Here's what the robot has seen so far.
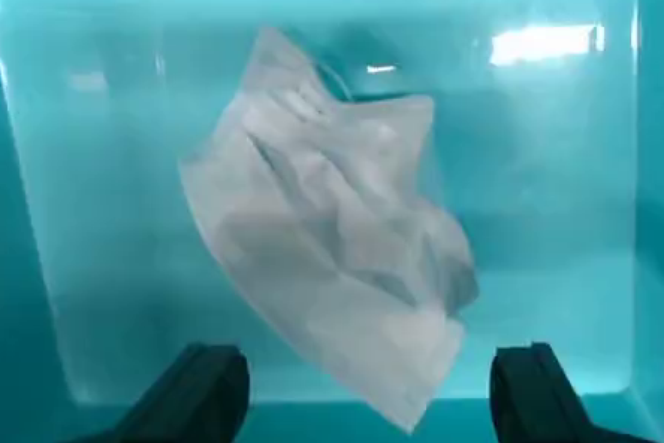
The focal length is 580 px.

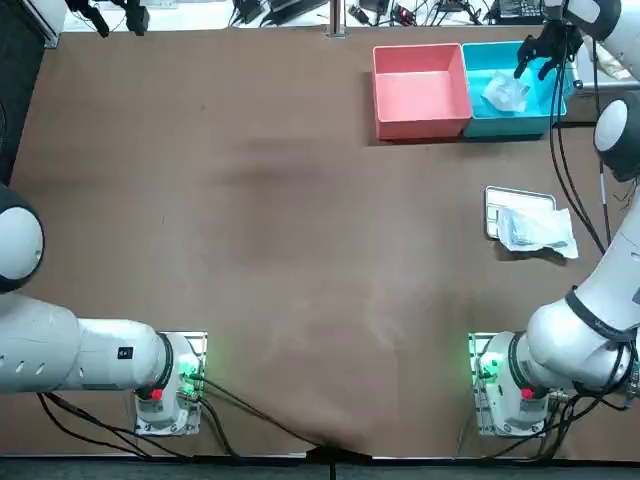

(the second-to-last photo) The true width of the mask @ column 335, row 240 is 14.0 centimeters.
